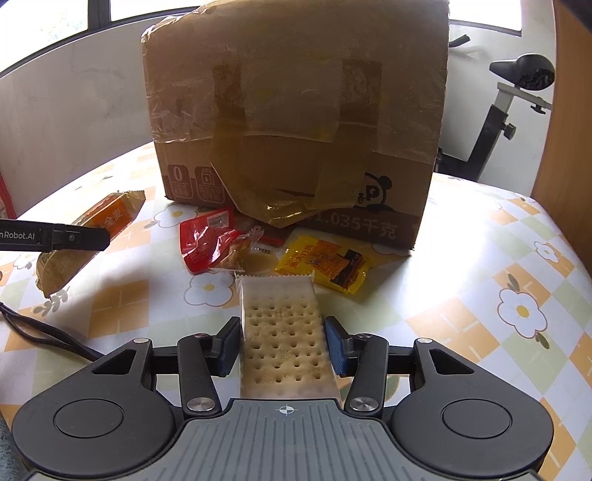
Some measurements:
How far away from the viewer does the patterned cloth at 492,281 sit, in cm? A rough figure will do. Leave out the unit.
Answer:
19
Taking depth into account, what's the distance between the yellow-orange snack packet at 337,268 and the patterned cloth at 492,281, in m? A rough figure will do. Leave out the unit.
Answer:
0.15
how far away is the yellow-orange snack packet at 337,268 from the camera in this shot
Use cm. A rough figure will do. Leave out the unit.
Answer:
19
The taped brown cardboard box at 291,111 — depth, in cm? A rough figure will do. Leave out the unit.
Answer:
18
